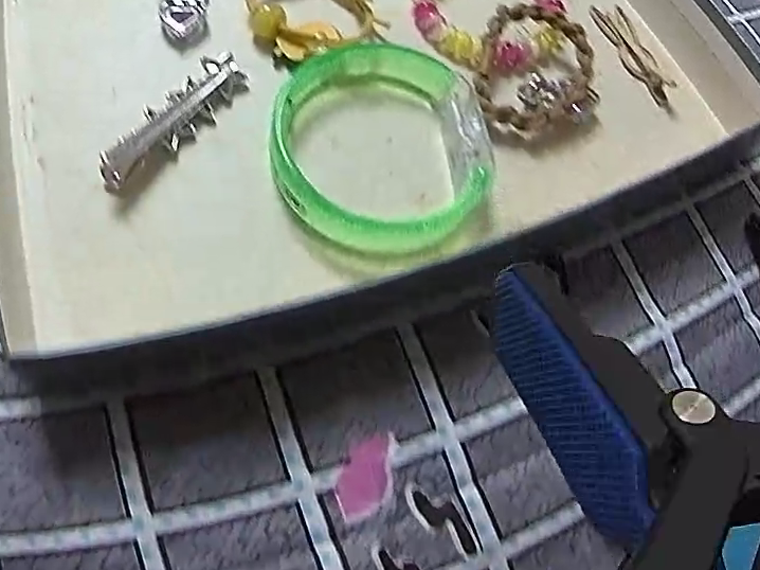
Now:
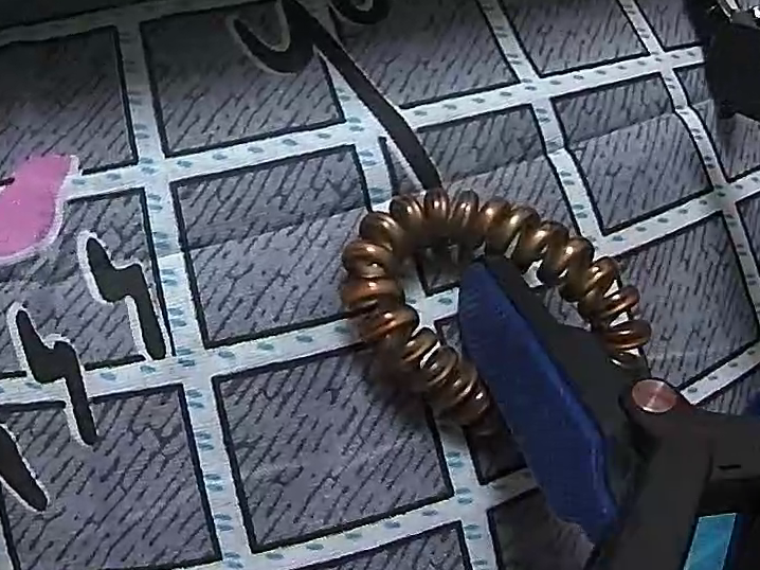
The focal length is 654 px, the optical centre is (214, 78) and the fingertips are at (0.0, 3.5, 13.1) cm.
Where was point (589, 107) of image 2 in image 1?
[694, 333]
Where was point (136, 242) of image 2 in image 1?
[444, 485]
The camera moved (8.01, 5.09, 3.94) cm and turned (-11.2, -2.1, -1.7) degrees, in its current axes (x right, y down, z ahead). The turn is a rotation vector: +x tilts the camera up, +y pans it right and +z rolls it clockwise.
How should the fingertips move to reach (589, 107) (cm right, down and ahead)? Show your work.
Same point in image 1: (694, 333)
Lens distortion: too large to triangulate
Estimated depth ≈ 13.4 cm
Right of the camera ≈ 8.7 cm
Down from the camera ≈ 0.7 cm
Offset = (right, down, depth) − fingertips = (8.7, 0.7, 13.4) − (0.0, 3.5, 13.1) = (8.7, -2.8, 0.3) cm
Between the fingers? no
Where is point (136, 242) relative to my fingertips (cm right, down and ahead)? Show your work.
Same point in image 1: (444, 485)
Lens distortion: too large to triangulate
Estimated depth ≈ 12.1 cm
Right of the camera = (x − centre x) × depth ÷ focal length = (136 − 214) × 12.1 ÷ 654 = -1.4 cm
Down from the camera = (y − centre y) × depth ÷ focal length = (242 − 78) × 12.1 ÷ 654 = 3.0 cm
Offset = (right, down, depth) − fingertips = (-1.4, 3.0, 12.1) − (0.0, 3.5, 13.1) = (-1.4, -0.5, -1.0) cm
Between the fingers? yes
